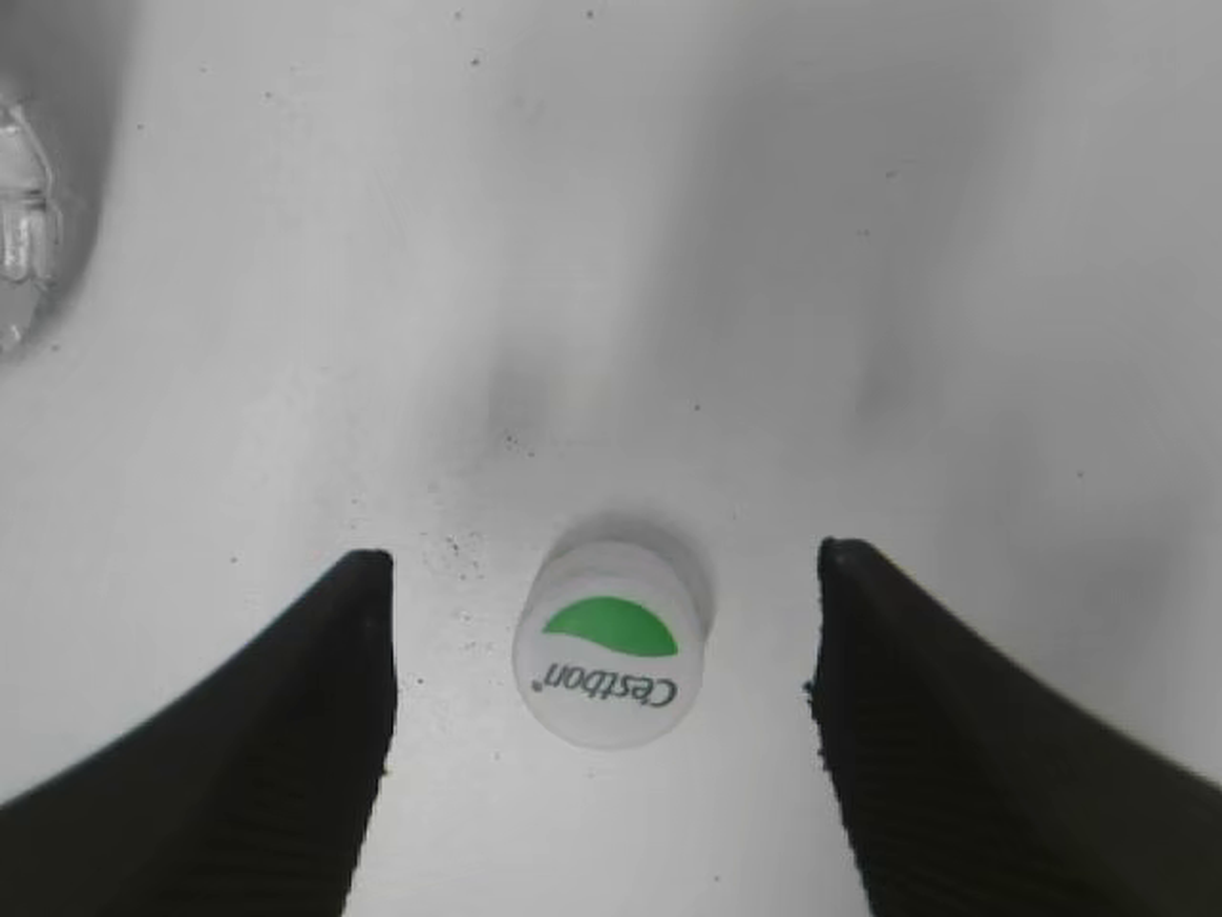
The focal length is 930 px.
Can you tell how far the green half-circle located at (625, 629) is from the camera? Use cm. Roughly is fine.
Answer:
15 cm
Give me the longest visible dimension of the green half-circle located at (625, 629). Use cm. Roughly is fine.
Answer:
2 cm
